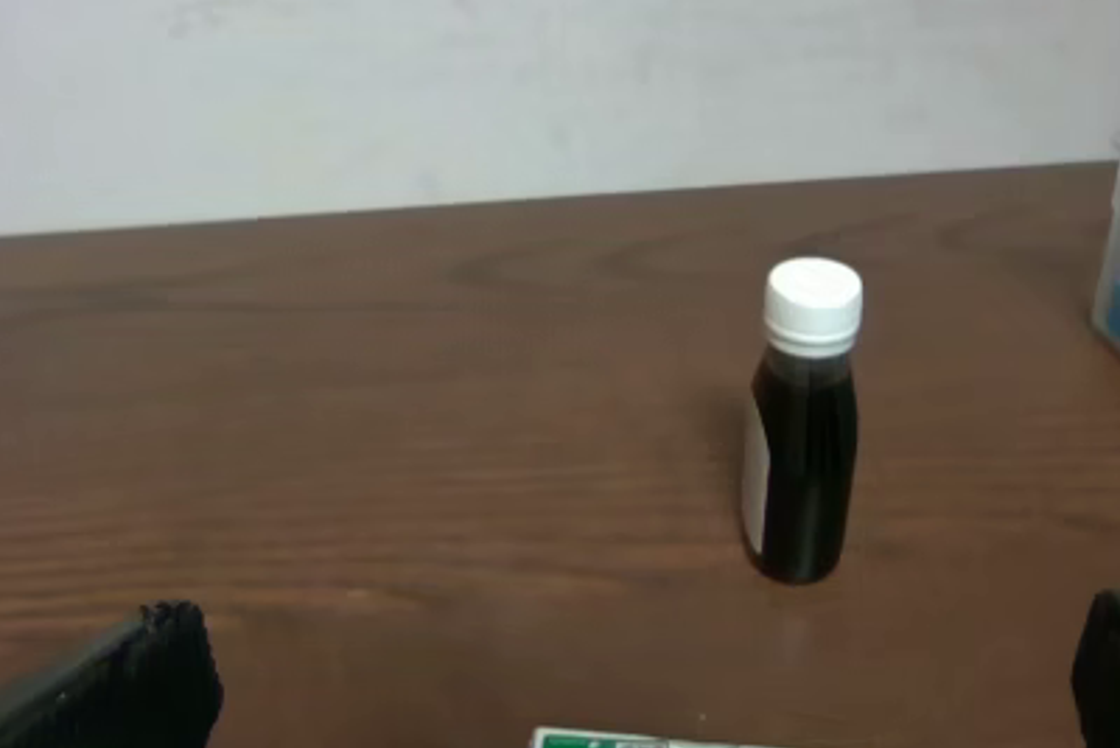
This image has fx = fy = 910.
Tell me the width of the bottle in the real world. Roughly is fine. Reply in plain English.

About 0.03 meters.

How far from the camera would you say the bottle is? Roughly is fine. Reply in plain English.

Depth: 0.29 meters.

